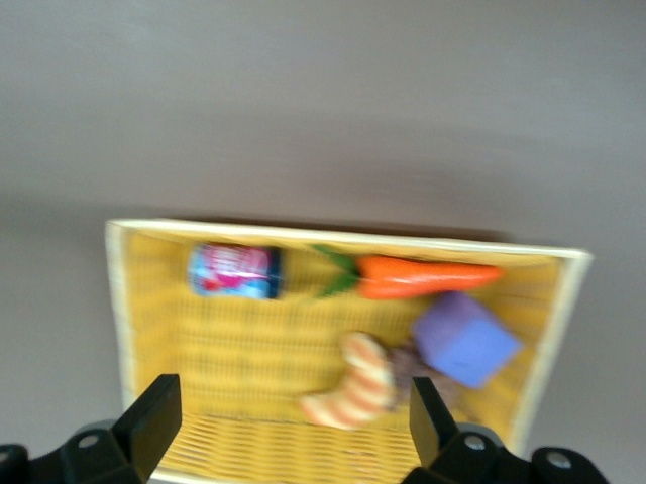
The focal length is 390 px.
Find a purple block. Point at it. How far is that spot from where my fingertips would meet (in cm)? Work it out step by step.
Where the fingertips would meet: at (299, 385), depth ≈ 16.4 cm
Purple block: at (464, 340), depth ≈ 34.5 cm
Forward = object depth - fingertip depth = 34.5 - 16.4 = 18.1 cm
Right of the fingertips ≈ 13.4 cm
Down from the fingertips ≈ 2.6 cm
Distance = sqrt(forward^2 + right^2 + down^2) = sqrt(18.1^2 + 13.4^2 + 2.6^2) = 22.7 cm
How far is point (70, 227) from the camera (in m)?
0.37
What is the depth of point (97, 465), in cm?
9.6
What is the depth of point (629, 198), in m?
0.38
